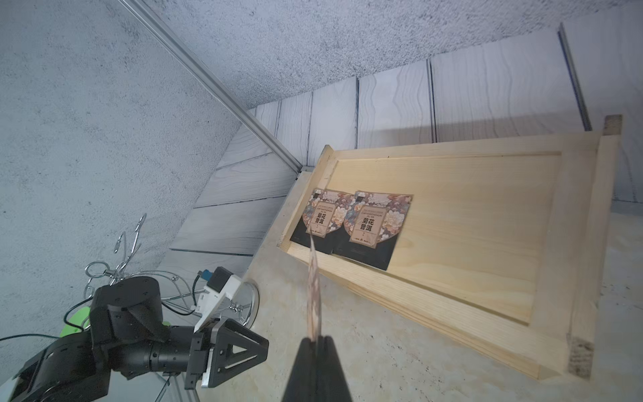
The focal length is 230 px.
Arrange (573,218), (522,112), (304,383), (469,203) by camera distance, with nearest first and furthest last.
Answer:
1. (304,383)
2. (573,218)
3. (469,203)
4. (522,112)

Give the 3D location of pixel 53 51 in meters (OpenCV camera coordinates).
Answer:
(-0.521, -0.301, 0.446)

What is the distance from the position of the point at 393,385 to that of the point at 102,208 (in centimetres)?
71.4

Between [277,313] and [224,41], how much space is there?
0.601 meters

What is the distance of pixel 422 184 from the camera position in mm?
259

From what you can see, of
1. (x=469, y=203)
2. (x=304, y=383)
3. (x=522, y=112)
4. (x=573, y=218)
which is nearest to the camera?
(x=304, y=383)

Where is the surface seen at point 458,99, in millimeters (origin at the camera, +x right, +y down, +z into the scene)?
(206, -154, 326)

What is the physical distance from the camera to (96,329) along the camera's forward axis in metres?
0.272

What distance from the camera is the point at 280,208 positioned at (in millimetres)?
815

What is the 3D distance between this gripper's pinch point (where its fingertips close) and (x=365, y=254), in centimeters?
17.4

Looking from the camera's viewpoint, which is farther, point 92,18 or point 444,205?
point 92,18

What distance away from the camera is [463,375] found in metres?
0.326

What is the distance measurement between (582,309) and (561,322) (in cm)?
1.4

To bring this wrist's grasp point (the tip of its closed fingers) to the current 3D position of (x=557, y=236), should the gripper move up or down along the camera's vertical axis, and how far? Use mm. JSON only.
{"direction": "up", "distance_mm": 35}

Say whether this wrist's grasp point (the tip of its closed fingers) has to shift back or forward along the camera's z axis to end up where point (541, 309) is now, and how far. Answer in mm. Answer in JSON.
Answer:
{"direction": "forward", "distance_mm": 63}

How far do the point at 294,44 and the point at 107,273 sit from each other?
0.658 m

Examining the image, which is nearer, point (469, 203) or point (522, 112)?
point (469, 203)

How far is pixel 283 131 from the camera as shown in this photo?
69.4 cm

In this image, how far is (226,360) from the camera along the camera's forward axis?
0.313 meters

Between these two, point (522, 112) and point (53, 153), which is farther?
point (53, 153)

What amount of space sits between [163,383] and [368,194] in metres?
0.887

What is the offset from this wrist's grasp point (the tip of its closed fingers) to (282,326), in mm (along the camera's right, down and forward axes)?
(-87, 210, 463)

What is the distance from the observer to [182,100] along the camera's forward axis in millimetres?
604

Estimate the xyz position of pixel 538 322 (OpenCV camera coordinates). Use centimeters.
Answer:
(15.5, 7.0, 15.7)

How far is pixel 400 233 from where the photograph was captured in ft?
0.808

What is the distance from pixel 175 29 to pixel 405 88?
1.786 feet

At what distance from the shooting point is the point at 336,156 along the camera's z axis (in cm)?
37.1
